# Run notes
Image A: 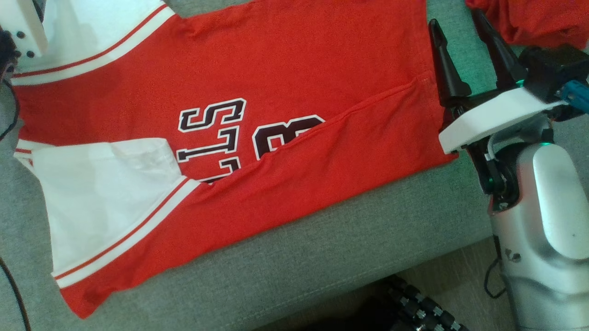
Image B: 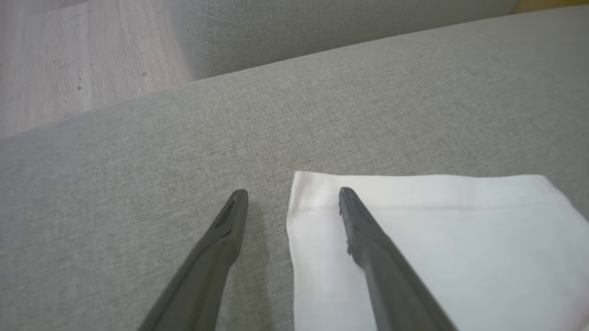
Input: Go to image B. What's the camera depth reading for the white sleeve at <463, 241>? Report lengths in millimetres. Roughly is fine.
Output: Roughly 103 mm.
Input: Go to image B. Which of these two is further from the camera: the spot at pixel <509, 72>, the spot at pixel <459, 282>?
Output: The spot at pixel <509, 72> is more distant.
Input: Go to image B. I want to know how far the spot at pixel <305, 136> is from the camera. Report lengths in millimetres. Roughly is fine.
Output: About 127 mm.
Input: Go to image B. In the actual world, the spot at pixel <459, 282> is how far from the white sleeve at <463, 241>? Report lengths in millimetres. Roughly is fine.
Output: 19 mm
